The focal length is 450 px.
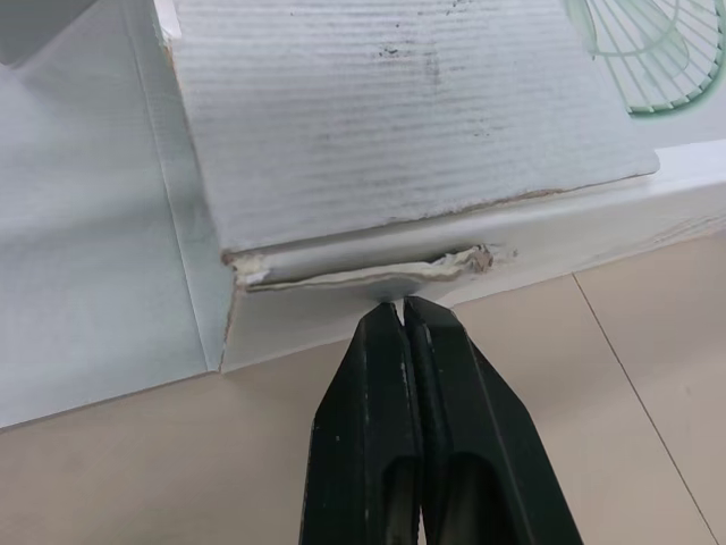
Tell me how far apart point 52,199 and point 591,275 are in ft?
0.68

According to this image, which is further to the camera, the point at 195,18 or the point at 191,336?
the point at 191,336

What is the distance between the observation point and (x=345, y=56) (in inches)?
3.15

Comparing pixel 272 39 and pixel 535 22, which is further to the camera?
pixel 535 22

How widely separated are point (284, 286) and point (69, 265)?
94 millimetres

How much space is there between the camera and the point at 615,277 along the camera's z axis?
0.657 ft

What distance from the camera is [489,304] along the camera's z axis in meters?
0.17

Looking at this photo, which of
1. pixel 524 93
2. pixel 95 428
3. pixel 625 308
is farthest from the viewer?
pixel 625 308

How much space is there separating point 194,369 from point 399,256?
0.09 m

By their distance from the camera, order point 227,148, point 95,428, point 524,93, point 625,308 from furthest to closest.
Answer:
point 625,308 → point 95,428 → point 524,93 → point 227,148

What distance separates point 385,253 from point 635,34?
97 millimetres

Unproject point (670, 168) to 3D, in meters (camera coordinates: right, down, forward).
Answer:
(0.070, -0.025, 0.100)

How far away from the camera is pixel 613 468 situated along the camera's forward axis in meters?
0.17

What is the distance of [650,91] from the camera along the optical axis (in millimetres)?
107

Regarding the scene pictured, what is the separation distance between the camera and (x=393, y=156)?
0.07 meters

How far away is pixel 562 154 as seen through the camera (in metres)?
0.09

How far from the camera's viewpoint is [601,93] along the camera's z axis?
0.10 m

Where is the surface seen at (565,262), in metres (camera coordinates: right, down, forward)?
(0.069, -0.004, 0.153)

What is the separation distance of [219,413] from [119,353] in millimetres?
34

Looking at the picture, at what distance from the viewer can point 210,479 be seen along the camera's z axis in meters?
0.12

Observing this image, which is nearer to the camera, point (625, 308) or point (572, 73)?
point (572, 73)

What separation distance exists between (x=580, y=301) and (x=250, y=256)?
6.57 inches

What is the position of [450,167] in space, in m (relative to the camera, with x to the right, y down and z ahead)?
(0.015, -0.019, 0.077)
